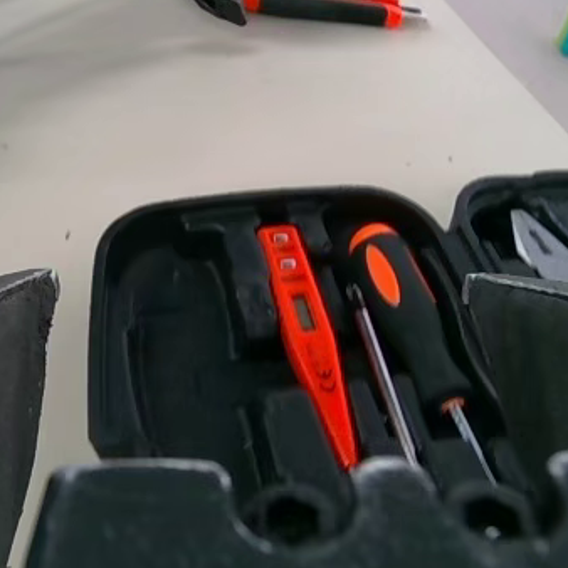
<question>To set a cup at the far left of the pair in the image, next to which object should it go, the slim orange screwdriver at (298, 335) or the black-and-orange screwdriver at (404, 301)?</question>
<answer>the slim orange screwdriver</answer>
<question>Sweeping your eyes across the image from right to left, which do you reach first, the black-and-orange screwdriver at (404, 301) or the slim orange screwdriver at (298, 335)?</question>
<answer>the black-and-orange screwdriver</answer>
